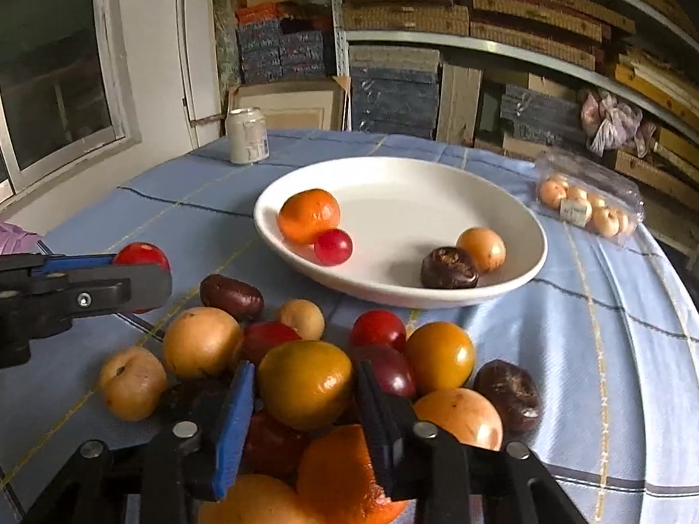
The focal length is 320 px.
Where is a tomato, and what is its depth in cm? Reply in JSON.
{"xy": [141, 255], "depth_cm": 12.7}
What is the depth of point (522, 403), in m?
0.117
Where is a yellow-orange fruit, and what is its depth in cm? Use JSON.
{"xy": [303, 394], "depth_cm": 10.5}
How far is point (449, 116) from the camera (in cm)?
106.1
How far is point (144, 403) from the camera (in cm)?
13.8
